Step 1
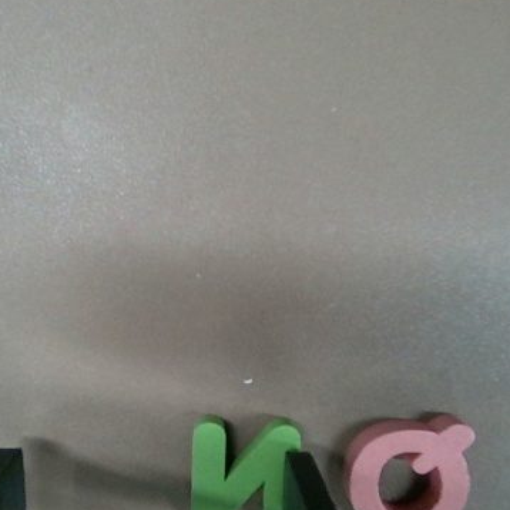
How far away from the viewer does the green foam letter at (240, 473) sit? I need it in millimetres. 154
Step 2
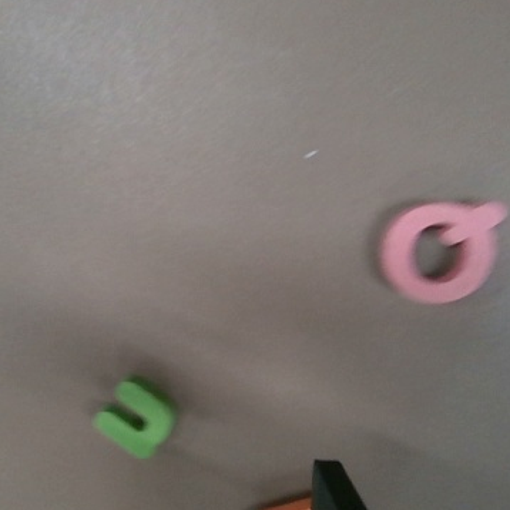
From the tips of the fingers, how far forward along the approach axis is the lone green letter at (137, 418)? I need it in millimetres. 43
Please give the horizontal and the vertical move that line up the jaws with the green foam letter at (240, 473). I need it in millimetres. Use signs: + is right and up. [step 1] 25, 10
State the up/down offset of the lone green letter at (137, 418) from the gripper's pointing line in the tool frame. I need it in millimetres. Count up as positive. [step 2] 8
